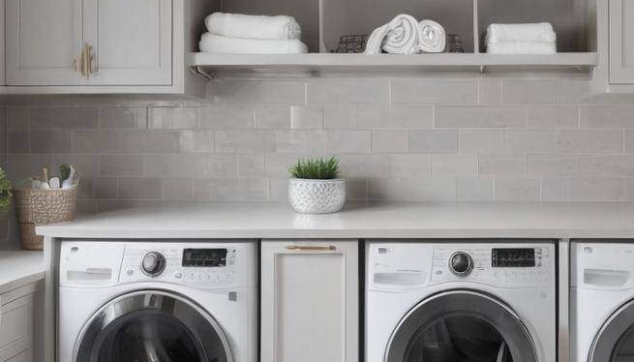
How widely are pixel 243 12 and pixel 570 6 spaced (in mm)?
1417

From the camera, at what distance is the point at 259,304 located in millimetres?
2354

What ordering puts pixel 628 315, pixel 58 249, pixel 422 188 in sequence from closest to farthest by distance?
pixel 628 315, pixel 58 249, pixel 422 188

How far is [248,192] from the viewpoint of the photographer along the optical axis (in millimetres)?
3096

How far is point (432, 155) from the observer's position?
9.70 feet

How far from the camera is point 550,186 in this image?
289 centimetres

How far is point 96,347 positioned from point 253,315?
1.68 ft

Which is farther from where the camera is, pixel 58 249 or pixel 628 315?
pixel 58 249

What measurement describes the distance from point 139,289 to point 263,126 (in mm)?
972

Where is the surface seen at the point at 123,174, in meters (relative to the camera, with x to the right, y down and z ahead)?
(-0.82, -0.03, 3.16)

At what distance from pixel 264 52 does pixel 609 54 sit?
129 centimetres

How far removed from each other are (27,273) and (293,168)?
958 mm

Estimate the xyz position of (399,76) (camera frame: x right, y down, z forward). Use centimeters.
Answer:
(36, -45, 295)

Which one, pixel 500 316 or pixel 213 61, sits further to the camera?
pixel 213 61

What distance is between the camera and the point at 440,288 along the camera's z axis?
2.21 metres

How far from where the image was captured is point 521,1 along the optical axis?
2840mm

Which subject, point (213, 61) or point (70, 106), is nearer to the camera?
point (213, 61)

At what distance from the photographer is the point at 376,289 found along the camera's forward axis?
7.44 ft

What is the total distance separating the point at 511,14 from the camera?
9.35 feet

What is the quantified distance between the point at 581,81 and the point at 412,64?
80cm

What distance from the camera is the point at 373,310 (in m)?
2.27

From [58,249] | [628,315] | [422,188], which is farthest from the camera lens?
[422,188]

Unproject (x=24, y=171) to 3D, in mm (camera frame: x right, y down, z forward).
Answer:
(-1254, -47, 3241)
